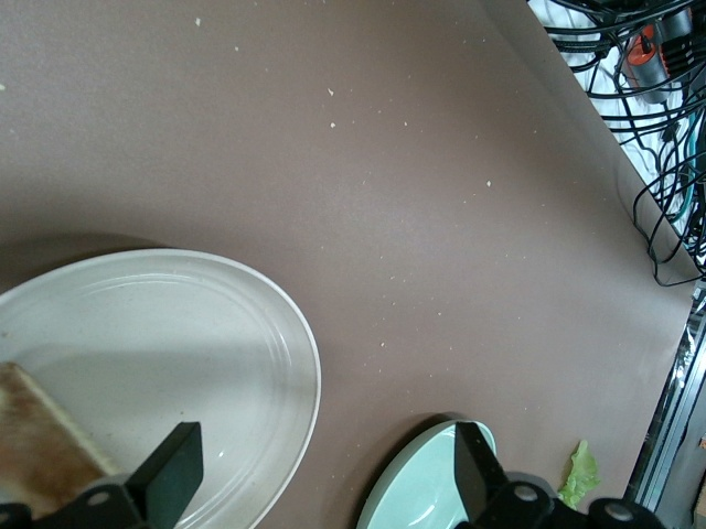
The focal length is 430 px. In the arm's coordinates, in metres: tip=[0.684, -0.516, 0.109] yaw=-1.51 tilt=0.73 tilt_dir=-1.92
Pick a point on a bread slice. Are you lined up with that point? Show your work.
Bread slice: pixel (50, 462)
Going straight down, the gripper lands at: (215, 328)
Error right in the picture ~ -0.087 m
Error up in the picture ~ -0.012 m
Picture right, in the arm's axes = (cos(yaw), sin(yaw)) = (cos(-1.51), sin(-1.51)) = (0.061, -0.998)
Picture up, in the arm's axes = (-sin(yaw), cos(yaw)) = (0.998, 0.061)
Move = error right * picture right + error up * picture up = -0.087 * (0.061, -0.998) + (-0.012) * (0.998, 0.061) = (-0.017, 0.086) m
Goal = tip + move = (0.684, -0.516) + (-0.017, 0.086) = (0.667, -0.430) m
Length of the move = sqrt((-0.017)**2 + 0.086**2) = 0.088 m
Lined up (within 0.02 m)? 0.088 >= 0.02, so no
